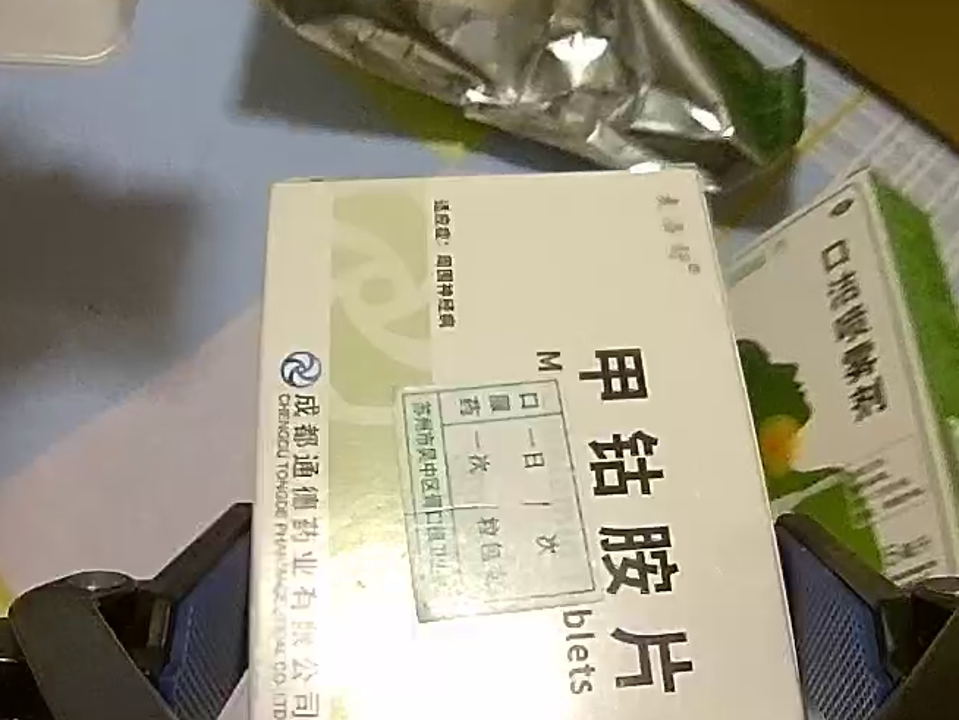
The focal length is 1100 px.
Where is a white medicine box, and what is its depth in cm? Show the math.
Position in the image: (527, 430)
Edges: (256, 526), (771, 515)
Apparent size = √((771 − 256)² + (526 − 515)²) = 515 px
True size ≈ 6.2 cm
Depth = focal length × true size ÷ apparent size = 1100 × 6.2 ÷ 515 = 13.2 cm
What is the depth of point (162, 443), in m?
0.259
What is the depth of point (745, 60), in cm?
35.4
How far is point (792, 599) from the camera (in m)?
0.124
